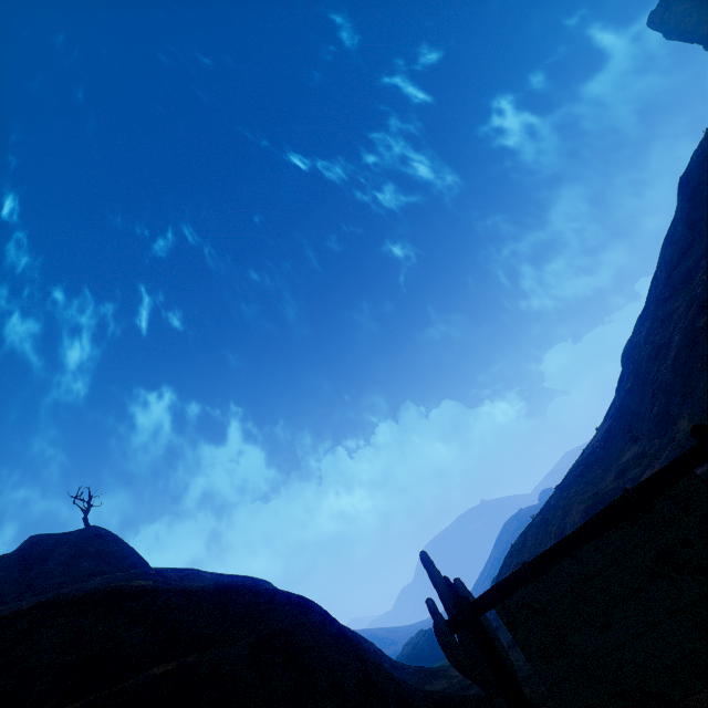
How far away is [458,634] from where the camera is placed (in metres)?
10.0

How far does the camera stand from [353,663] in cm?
788

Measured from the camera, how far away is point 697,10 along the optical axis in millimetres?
61625

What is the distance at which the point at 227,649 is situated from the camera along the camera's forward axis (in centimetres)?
666

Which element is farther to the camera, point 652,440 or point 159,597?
point 652,440

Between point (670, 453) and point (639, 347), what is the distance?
22742mm

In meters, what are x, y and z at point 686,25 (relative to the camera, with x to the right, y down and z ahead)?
(59.60, -58.81, 63.47)

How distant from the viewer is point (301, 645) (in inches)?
302

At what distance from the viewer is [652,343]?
105 ft

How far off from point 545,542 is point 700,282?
2396cm

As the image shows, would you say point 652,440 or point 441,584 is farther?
point 652,440

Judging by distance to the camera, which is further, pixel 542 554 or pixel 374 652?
pixel 374 652

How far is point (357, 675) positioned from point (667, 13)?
4206 inches

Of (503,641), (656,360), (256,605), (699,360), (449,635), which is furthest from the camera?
(656,360)

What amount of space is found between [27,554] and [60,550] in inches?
89.6

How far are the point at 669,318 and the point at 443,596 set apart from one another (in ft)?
108

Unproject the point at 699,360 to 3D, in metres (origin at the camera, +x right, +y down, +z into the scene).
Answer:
(20.02, 0.35, 20.50)

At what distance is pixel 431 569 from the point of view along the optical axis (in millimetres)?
11125

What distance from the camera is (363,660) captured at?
817cm

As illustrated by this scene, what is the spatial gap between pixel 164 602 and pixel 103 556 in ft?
73.9

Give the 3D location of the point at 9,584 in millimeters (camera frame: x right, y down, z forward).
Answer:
(-22678, 15179, 23297)

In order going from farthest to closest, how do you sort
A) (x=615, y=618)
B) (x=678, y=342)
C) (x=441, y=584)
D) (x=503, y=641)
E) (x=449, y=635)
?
(x=503, y=641) → (x=678, y=342) → (x=441, y=584) → (x=449, y=635) → (x=615, y=618)

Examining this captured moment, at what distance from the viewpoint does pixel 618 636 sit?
314 cm
